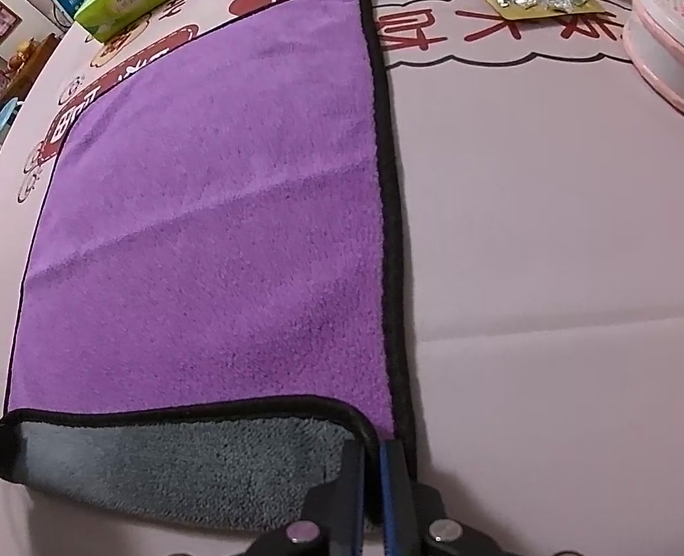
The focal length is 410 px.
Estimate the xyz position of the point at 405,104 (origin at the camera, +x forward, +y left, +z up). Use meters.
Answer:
(0.191, -0.030, 0.089)

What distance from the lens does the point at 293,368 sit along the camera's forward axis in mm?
157

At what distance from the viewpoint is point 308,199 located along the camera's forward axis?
183mm

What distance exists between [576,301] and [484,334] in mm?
40

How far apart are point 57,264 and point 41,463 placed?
13.8cm

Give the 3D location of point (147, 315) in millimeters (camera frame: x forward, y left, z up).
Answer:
(194, 101, -16)

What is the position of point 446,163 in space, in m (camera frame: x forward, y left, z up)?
(0.173, -0.045, 0.052)

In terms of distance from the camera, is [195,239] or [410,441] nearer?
[410,441]

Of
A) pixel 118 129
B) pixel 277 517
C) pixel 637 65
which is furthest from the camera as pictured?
pixel 118 129

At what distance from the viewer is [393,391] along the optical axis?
0.465 ft

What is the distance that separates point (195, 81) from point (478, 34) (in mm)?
187

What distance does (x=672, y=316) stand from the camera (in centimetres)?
12.1

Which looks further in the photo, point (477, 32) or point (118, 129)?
point (118, 129)

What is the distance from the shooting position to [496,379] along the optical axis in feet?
0.448

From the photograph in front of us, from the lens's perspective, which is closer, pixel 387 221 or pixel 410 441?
pixel 410 441

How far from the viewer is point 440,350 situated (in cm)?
14.6

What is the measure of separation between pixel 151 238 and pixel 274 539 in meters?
0.188

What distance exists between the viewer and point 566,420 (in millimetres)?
123

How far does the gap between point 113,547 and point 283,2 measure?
38.1 cm

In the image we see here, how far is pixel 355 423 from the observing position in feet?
0.410

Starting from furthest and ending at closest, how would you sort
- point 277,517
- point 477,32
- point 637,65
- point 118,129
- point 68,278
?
point 118,129 > point 68,278 > point 477,32 > point 637,65 > point 277,517

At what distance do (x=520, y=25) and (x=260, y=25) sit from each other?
17.8cm

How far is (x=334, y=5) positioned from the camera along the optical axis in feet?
0.778
